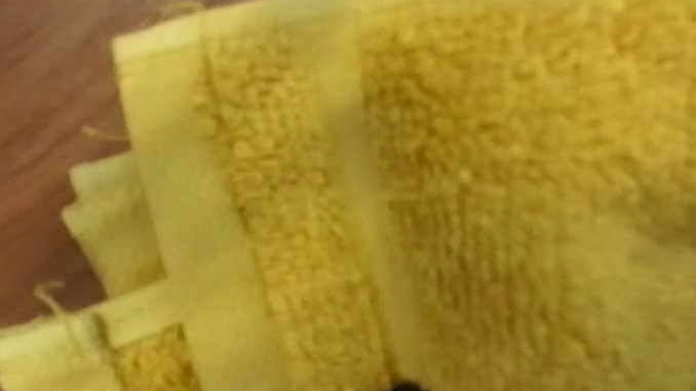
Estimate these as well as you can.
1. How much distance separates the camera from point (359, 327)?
14.0 cm.
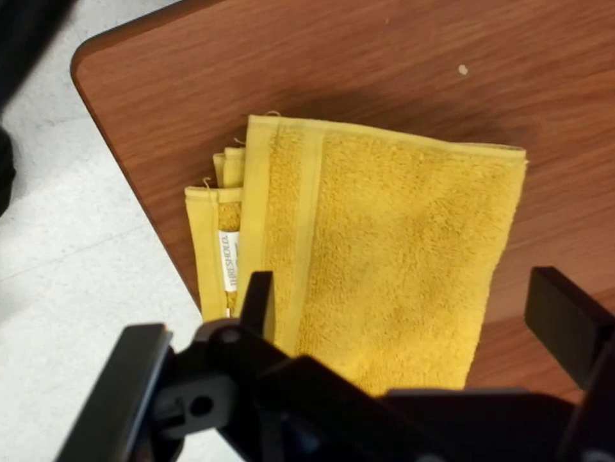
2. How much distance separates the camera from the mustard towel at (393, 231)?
25.5 cm.
